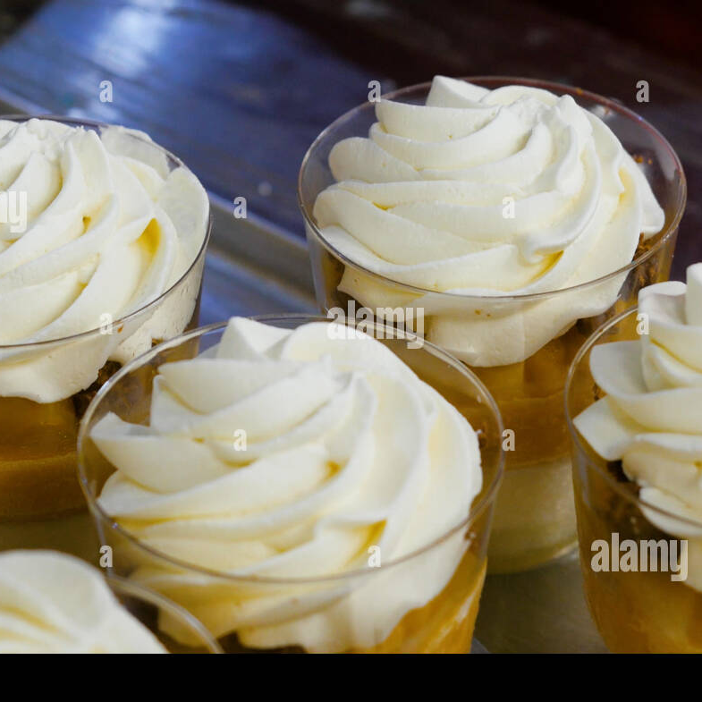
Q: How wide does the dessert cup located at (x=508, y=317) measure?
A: 0.068 m
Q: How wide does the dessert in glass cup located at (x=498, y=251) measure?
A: 0.076 m
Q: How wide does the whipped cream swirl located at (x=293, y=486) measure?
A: 0.065 m
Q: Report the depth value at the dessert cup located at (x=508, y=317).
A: 0.356 m
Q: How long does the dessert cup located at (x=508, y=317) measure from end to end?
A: 0.096 m
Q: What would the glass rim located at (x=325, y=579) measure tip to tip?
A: 0.073 m
